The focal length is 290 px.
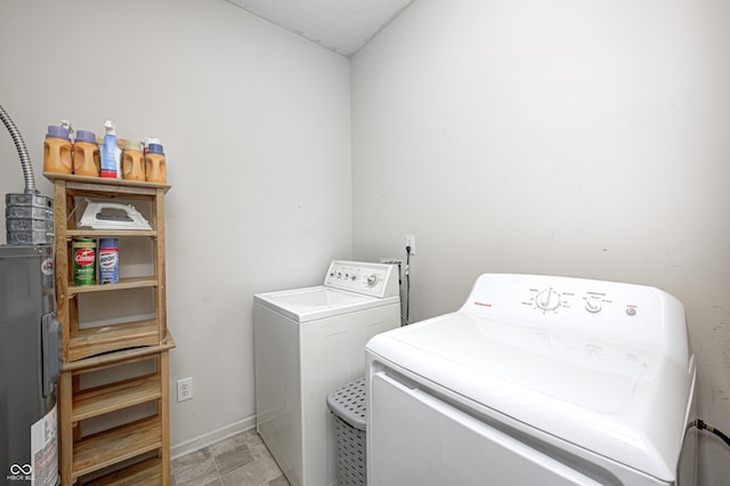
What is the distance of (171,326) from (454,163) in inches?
67.3

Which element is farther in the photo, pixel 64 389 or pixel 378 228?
pixel 378 228

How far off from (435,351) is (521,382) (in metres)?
0.21

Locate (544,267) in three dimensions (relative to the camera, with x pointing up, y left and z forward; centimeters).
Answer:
(-10, -72, 118)

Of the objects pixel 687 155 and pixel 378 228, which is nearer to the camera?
pixel 687 155

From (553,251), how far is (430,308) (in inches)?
27.8

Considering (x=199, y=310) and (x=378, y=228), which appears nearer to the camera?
(x=199, y=310)

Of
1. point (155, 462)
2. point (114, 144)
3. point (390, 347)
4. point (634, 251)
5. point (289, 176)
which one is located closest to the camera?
point (390, 347)

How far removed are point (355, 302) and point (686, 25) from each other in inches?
58.3

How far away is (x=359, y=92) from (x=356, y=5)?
527 mm

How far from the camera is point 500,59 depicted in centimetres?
131

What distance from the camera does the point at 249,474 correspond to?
144 centimetres

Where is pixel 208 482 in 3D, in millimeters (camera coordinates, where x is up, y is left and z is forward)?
(-1140, 748, 1394)

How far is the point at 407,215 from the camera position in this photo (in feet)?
5.82

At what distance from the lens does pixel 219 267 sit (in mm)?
1684

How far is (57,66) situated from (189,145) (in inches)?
22.0

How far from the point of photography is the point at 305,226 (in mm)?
2020

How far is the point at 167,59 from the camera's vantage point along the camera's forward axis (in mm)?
1525

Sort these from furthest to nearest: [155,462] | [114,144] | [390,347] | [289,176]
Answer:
[289,176] → [155,462] → [114,144] → [390,347]

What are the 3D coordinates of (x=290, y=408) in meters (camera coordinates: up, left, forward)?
(-0.76, 0.34, 1.34)

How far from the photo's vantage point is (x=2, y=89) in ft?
3.92

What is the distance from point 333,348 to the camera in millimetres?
1336

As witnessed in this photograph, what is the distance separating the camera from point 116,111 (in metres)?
1.40
